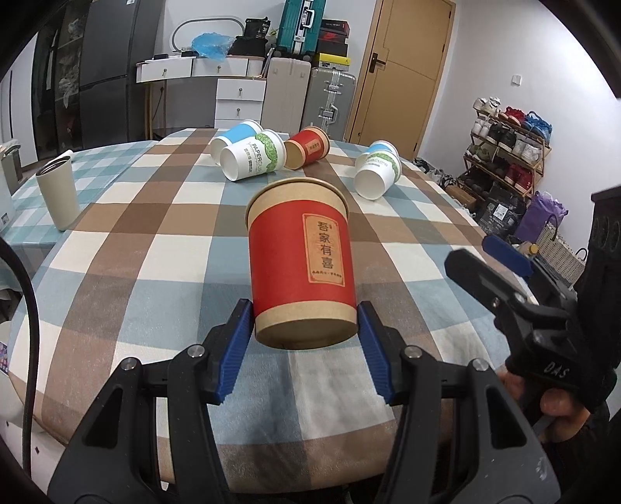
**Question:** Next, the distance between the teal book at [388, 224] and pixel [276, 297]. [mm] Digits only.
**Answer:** not found

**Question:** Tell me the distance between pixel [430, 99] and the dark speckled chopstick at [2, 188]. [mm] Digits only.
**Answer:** not in this picture

**Question:** Point to a checked tablecloth, then give the depth in mm.
**Answer:** [155, 248], 226 millimetres

